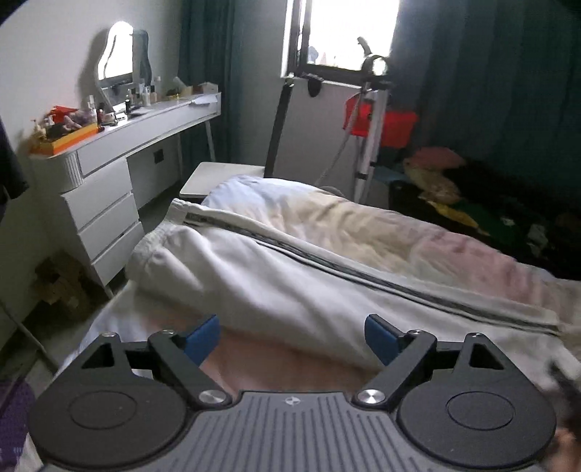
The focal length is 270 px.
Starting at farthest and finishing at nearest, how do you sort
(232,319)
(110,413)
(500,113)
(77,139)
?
(500,113), (77,139), (232,319), (110,413)

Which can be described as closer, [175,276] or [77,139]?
[175,276]

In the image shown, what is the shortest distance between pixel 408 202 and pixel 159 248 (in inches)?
44.07

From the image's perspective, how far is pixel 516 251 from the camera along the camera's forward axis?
3.234 ft

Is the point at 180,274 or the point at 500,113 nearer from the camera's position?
the point at 180,274

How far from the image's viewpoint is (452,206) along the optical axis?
1.142 metres

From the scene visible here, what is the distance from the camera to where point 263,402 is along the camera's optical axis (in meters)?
0.059

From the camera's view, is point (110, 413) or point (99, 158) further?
point (99, 158)

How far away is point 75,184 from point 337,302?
103.7cm

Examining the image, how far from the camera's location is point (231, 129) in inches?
71.17

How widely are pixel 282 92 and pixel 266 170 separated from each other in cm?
33.7

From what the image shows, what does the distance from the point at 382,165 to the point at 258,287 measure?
4.222ft

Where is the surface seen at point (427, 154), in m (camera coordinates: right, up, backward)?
(0.725, 0.533, -1.287)

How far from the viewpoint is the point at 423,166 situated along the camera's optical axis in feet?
4.227

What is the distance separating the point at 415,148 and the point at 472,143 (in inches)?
15.15

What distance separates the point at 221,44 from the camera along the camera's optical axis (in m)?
1.441

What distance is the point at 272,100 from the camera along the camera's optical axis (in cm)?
167.9

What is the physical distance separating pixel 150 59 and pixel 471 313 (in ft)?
7.069

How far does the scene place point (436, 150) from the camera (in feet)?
4.208

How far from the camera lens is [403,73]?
123.8 cm

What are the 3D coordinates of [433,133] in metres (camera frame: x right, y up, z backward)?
(0.842, 0.727, -1.383)

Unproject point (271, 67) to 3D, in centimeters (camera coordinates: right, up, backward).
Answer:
(-16.0, 126.8, -154.7)

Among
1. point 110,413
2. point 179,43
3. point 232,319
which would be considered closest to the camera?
point 110,413
